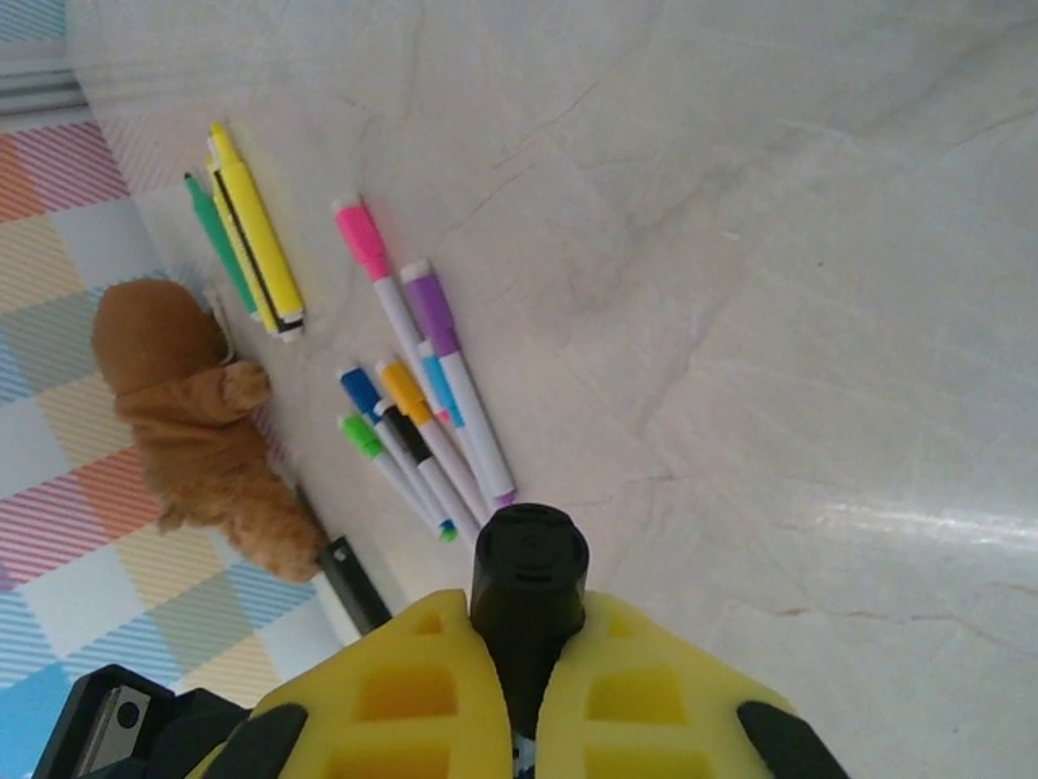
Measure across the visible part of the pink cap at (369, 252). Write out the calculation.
True span ≈ 3.4 cm
Edge pixels: (347, 208), (382, 277)
Apparent span = √((382 - 347)² + (277 - 208)²) = 77 px
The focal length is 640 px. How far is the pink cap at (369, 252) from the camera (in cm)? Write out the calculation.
Distance = focal length × true span / apparent span = 640 × 3.4 / 77 = 28.3 cm
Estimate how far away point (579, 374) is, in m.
0.23
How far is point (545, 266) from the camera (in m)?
0.21
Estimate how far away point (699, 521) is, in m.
0.21
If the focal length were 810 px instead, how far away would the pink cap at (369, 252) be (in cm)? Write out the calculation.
Distance = focal length × true span / apparent span = 810 × 3.4 / 77 = 35.8 cm
